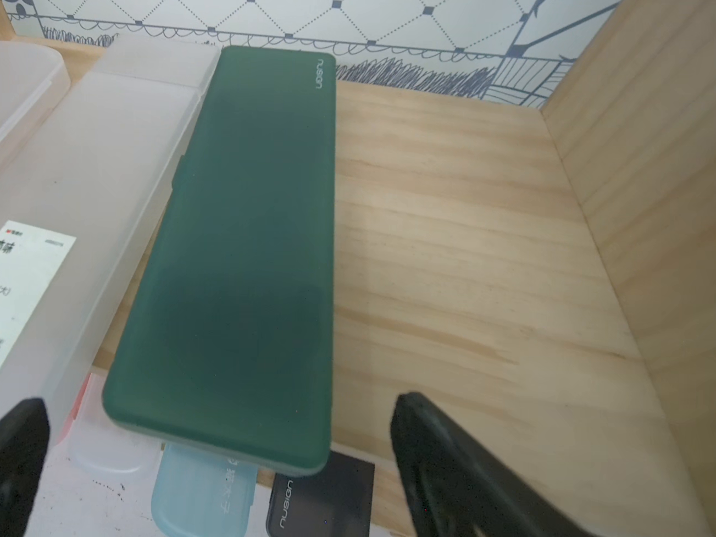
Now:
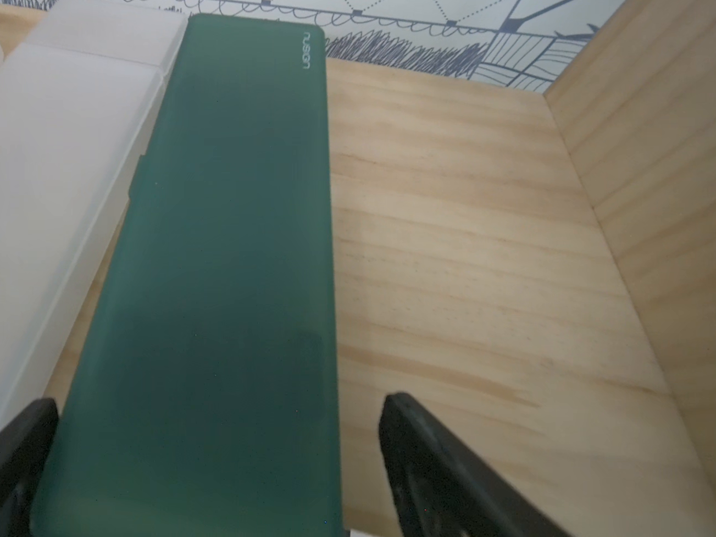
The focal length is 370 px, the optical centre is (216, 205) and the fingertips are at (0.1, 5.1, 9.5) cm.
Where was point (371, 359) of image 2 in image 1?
[368, 320]
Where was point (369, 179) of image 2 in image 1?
[374, 180]
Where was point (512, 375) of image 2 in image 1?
[495, 338]
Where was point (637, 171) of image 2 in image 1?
[614, 171]
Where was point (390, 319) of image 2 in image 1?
[388, 290]
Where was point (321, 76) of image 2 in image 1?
[331, 95]
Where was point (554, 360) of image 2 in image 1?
[534, 328]
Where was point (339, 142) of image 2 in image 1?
[348, 149]
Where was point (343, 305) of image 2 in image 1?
[345, 278]
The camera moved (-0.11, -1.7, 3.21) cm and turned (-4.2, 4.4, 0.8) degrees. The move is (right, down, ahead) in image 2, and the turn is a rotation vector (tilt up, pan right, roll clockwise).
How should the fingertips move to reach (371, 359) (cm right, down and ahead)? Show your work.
In image 1: (368, 320)
Lens distortion: small
With the camera's turn undone = (368, 320) rotated by (4.2, -4.4, -0.8) degrees = (335, 286)
Parallax in y = 286 − 359 = -73 px
Pixels from centre = 286 − 205 = 81 px
Depth = (focal length × move down − pixels from centre × move ahead) / parallax = (370 × (-1.7) − 81 × 3.21) / (-73) = (-629 − 260.01) / (-73) = -889.01 / (-73) = 12.2 cm
Right of the camera ≈ 5.1 cm
Down from the camera ≈ 4.7 cm
Offset = (right, down, depth) − fingertips = (5.1, 4.7, 12.2) − (0.1, 5.1, 9.5) = (5.0, -0.4, 2.7) cm
Between the fingers? no
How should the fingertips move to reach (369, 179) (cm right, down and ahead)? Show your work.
In image 1: (374, 180)
Lens distortion: small
With the camera's turn undone = (374, 180) rotated by (4.2, -4.4, -0.8) degrees = (342, 152)
Parallax in x = 342 − 369 = -27 px
Pixels from centre = 342 − 216 = 126 px
Depth = (focal length × move right − pixels from centre × move ahead) / parallax = (370 × (-0.11) − 126 × 3.21) / (-27) = (-40.7 − 404.46) / (-27) = -445.16 / (-27) = 16.5 cm
Right of the camera = (x − centre x) × depth / focal length = (369 − 216) × 16.5 / 370 = 6.8 cm
Down from the camera = (y − centre y) × depth / focal length = (179 − 205) × 16.5 / 370 = -1.2 cm
Offset = (right, down, depth) − fingertips = (6.8, -1.2, 16.5) − (0.1, 5.1, 9.5) = (6.7, -6.3, 7.0) cm
Between the fingers? no
